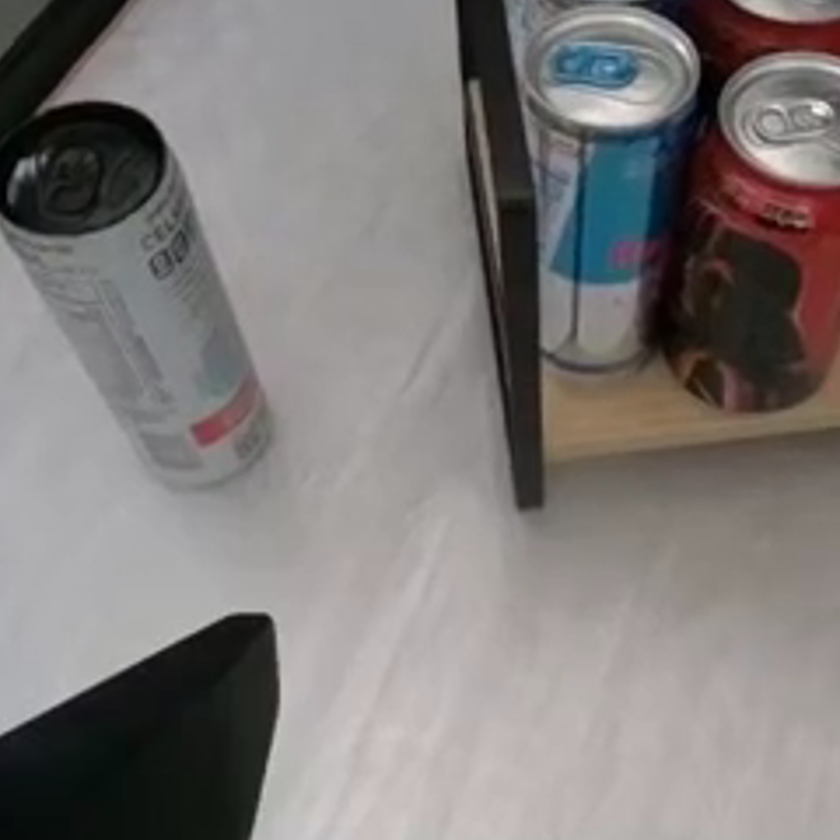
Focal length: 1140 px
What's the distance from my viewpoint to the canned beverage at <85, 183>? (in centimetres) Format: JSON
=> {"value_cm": 33.6}
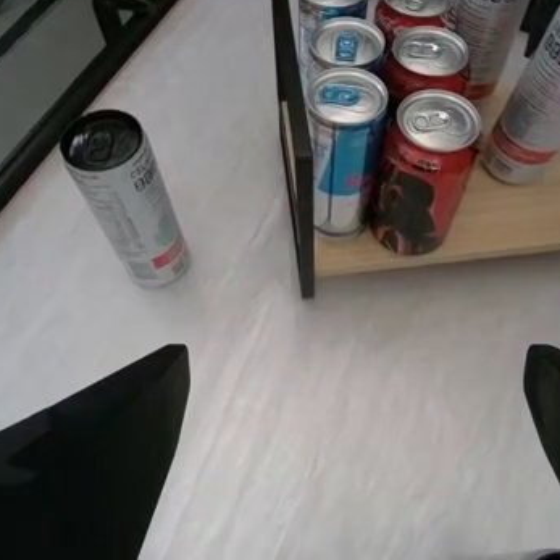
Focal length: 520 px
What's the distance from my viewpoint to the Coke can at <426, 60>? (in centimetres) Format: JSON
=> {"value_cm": 36.1}
